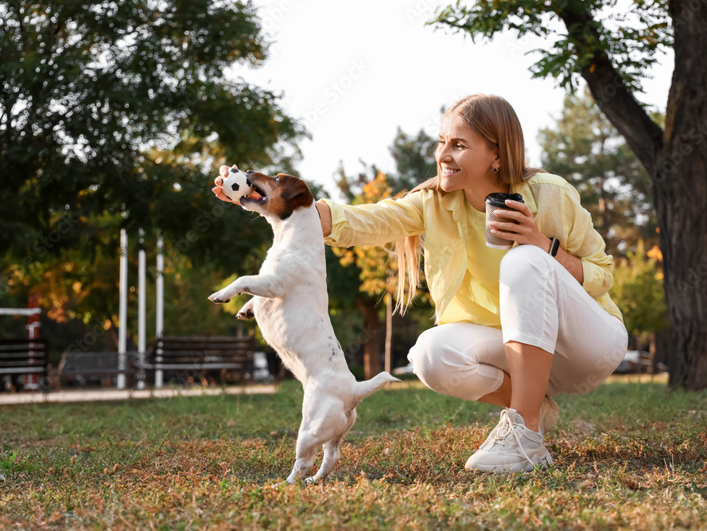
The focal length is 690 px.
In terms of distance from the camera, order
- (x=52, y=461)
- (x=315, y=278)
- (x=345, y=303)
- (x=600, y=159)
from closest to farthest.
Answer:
(x=315, y=278) → (x=52, y=461) → (x=345, y=303) → (x=600, y=159)

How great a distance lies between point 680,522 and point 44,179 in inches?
334

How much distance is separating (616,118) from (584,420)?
4.81 metres

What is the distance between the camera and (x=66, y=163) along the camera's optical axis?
29.1 feet

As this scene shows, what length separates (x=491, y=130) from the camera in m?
3.23

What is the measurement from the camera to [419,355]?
326 centimetres

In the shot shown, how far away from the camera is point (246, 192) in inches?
117

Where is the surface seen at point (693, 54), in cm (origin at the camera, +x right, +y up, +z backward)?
(394, 244, -787)

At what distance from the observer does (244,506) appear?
2319 mm

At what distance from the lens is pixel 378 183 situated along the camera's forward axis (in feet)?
55.6

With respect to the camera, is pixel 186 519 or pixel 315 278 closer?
pixel 186 519

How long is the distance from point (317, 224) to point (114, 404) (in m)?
7.97

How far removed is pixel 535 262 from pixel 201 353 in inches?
422

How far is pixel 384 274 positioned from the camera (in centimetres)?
1710

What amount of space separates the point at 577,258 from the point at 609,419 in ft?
5.53

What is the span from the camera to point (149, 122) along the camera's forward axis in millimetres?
9338

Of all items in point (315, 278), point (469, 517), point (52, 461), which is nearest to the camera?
point (469, 517)

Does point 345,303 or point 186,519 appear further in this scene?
point 345,303

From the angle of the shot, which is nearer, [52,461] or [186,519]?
[186,519]

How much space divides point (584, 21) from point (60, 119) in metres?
6.56

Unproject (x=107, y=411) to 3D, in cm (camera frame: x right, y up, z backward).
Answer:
(-263, -156, -744)

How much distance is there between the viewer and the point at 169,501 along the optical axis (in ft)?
8.18

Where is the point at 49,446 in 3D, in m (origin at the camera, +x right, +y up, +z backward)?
(-2.01, -1.19, -4.60)
